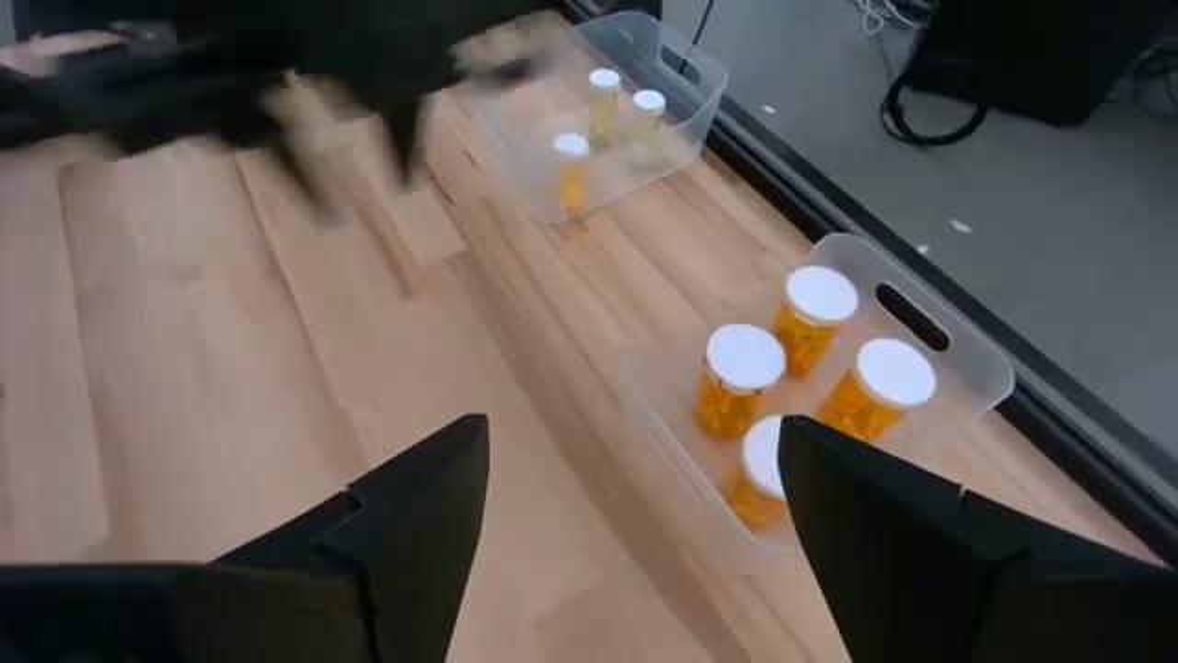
less depth (the white cap at (746, 356) vs the bottle at (571, 144)):
The white cap
gripper opening for the white cap at (746, 356):
5 centimetres
range the white cap at (746, 356) to the bottle at (571, 144):
22 centimetres
